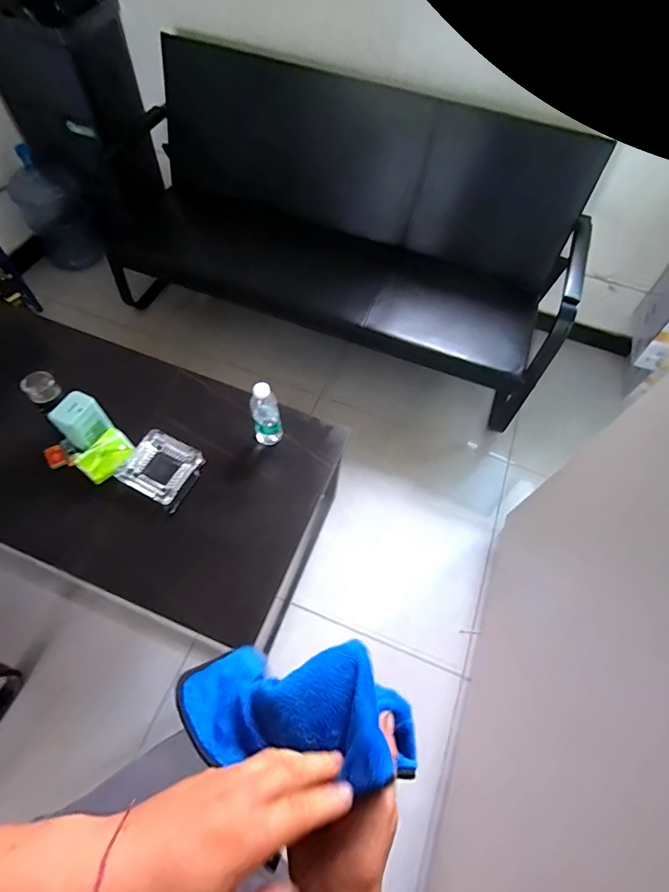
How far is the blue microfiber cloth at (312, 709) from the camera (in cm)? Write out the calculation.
Edges: (181, 723), (412, 711)
Real size ≈ 21.0 cm
Size in pixels = √((412 − 181)² + (723 − 711)²) = 231 px
Focal length ≈ 430 px
Depth = focal length × real size / size in pixels = 430 × 21.0 / 231 = 39.1 cm
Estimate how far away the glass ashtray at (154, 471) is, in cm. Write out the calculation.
Edges: (135, 447), (192, 483)
Real size ≈ 17.0 cm
Size in pixels = √((192 − 135)² + (483 − 447)²) = 67 px
Depth = focal length × real size / size in pixels = 430 × 17.0 / 67 = 109.1 cm
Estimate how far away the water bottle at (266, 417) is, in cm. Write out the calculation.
Edges: (259, 382), (271, 446)
Real size ≈ 16.0 cm
Size in pixels = √((271 − 259)² + (446 − 382)²) = 65 px
Depth = focal length × real size / size in pixels = 430 × 16.0 / 65 = 105.8 cm
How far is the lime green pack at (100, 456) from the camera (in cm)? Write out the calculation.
Edges: (84, 475), (127, 438)
Real size ≈ 13.9 cm
Size in pixels = √((127 − 84)² + (475 − 438)²) = 57 px
Depth = focal length × real size / size in pixels = 430 × 13.9 / 57 = 104.9 cm
